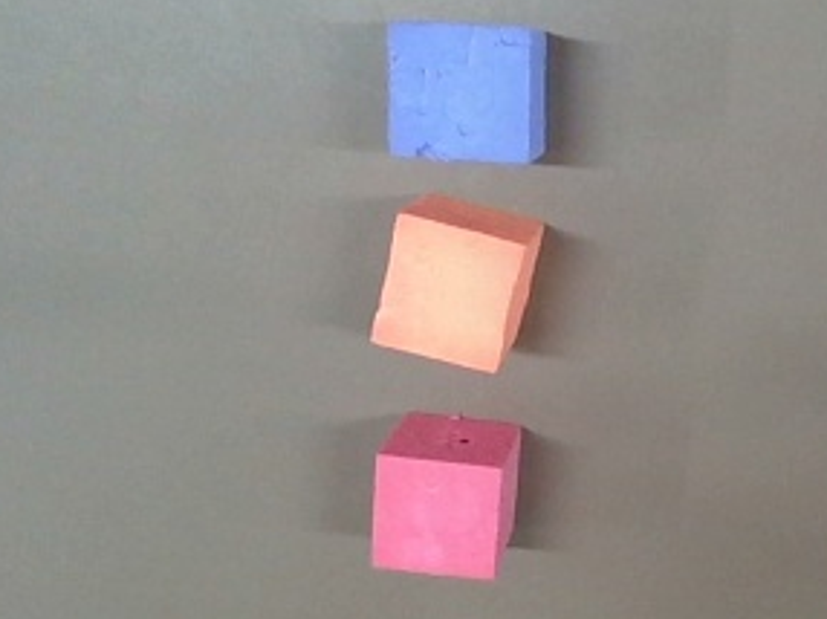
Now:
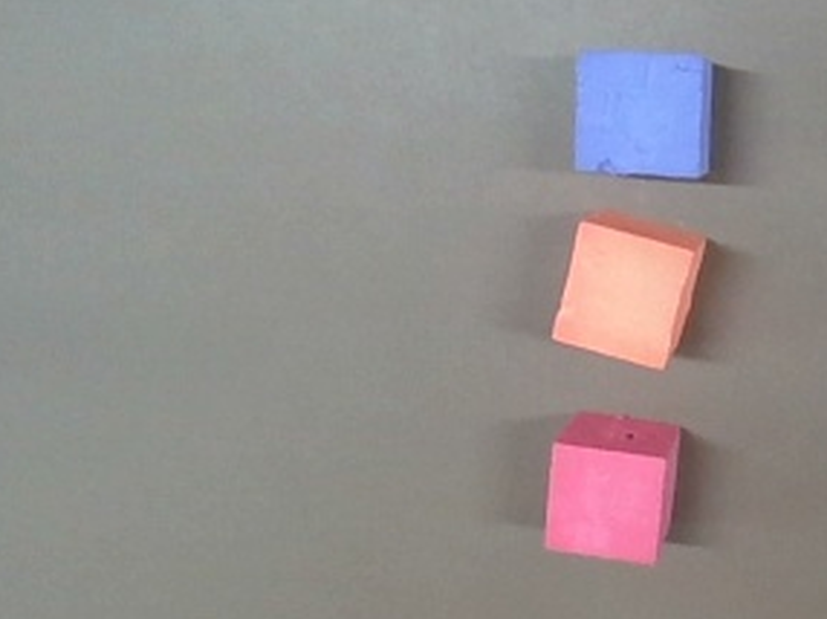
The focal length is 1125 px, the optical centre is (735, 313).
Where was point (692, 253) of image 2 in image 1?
[525, 246]
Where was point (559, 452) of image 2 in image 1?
[383, 465]
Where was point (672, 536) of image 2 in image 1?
[513, 542]
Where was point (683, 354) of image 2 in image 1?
[520, 350]
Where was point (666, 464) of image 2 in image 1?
[503, 472]
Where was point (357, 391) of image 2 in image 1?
[155, 395]
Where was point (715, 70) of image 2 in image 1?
[548, 41]
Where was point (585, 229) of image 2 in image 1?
[404, 222]
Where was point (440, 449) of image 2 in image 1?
[255, 456]
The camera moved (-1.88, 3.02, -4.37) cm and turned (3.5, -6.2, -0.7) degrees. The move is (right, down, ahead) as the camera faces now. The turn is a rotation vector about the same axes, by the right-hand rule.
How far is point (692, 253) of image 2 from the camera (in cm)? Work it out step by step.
Same point in image 1: (525, 246)
Lens distortion: small
With the camera's turn undone = (525, 246) rotated by (-3.5, 6.2, 0.7) degrees = (650, 314)
Shift in y = 314 − 253 = 61 px
Pixels from centre = 314 − 313 = 1 px
Depth = (focal length × move down − pixels from centre × move ahead) ÷ shift = (1125 × 3.02 − 1 × (-4.37)) ÷ 61 = (3397.5 − (-4.37)) ÷ 61 = 3401.87 ÷ 61 = 55.8 cm
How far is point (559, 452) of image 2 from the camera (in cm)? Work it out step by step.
Same point in image 1: (383, 465)
Lens distortion: small
With the camera's turn undone = (383, 465) rotated by (-3.5, 6.2, 0.7) degrees = (508, 527)
Shift in y = 527 − 452 = 75 px
Pixels from centre = 527 − 313 = 214 px
Depth = (focal length × move down − pixels from centre × move ahead) ÷ shift = (1125 × 3.02 − 214 × (-4.37)) ÷ 75 = (3397.5 − (-935.18)) ÷ 75 = 4332.68 ÷ 75 = 57.8 cm
